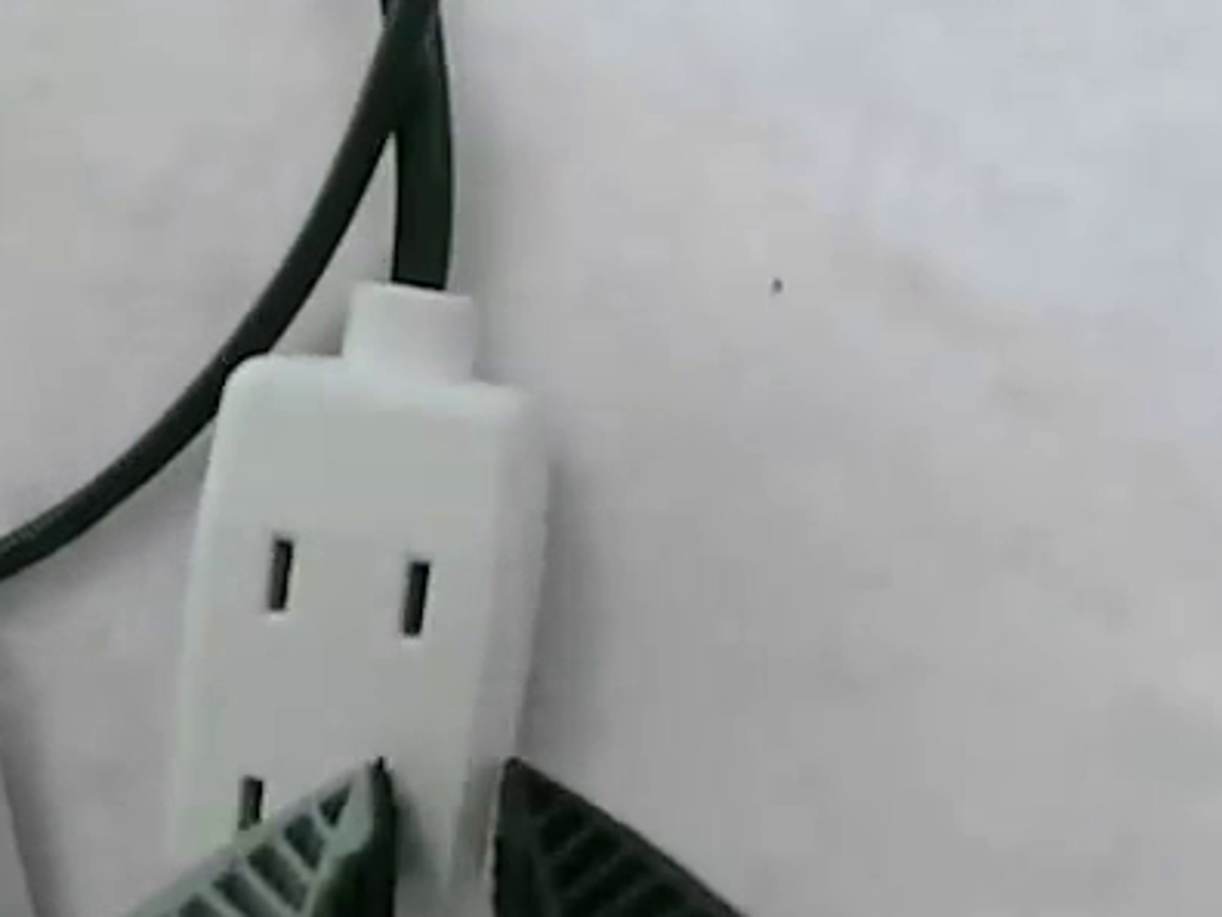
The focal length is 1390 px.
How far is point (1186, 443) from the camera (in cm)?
12.7
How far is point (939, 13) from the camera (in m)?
0.126
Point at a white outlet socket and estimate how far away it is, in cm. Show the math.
Position in the image: (356, 544)
Opposite edges: (190, 568), (535, 621)
Size in pixels = √((535 − 190)² + (621 − 568)²) = 349 px
Physical size ≈ 3.1 cm
Distance from the camera = focal length × physical size ÷ size in pixels = 1390 × 3.1 ÷ 349 = 12.3 cm
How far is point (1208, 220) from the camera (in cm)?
12.4
